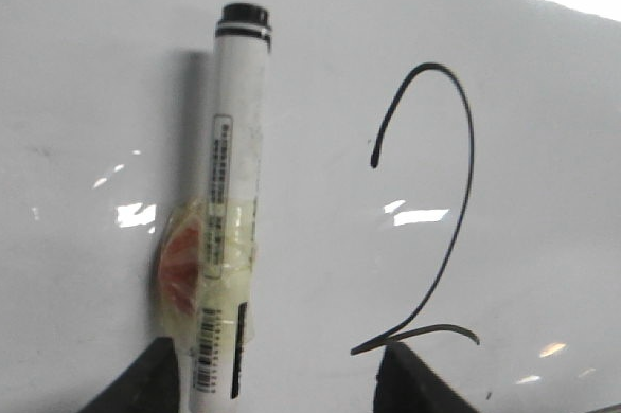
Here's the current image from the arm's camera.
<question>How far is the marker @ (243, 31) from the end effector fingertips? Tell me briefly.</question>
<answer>approx 8.4 cm</answer>
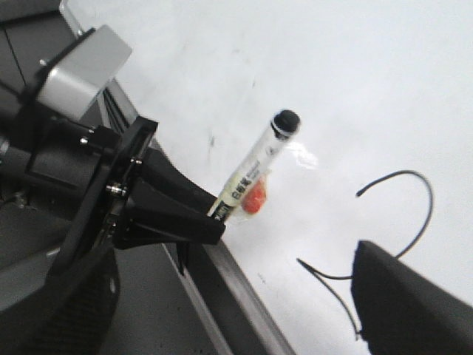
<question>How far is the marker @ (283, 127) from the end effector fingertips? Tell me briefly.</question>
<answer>approx 9.8 cm</answer>
